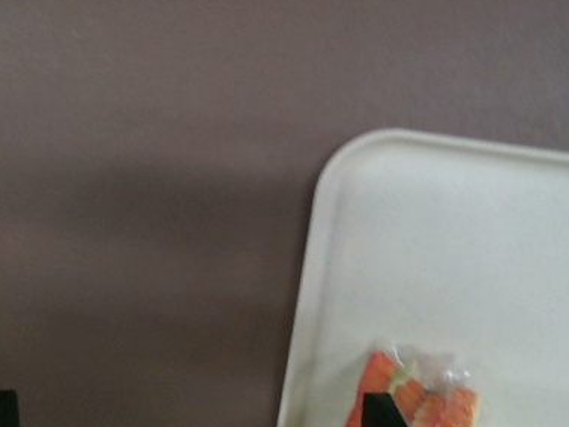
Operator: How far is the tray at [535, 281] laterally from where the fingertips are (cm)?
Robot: 14.4 cm to the right.
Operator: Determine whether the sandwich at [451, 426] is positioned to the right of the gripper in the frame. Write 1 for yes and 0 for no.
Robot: 1
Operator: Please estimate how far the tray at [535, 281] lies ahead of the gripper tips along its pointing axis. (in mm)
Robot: Approximately 95 mm.
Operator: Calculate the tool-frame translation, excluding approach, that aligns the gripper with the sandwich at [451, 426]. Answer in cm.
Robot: 10.0 cm to the right; 4.7 cm down.
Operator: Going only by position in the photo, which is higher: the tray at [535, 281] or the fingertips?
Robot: The tray at [535, 281].
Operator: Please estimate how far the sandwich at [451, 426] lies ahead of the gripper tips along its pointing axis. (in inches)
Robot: Approximately 2.7 in.
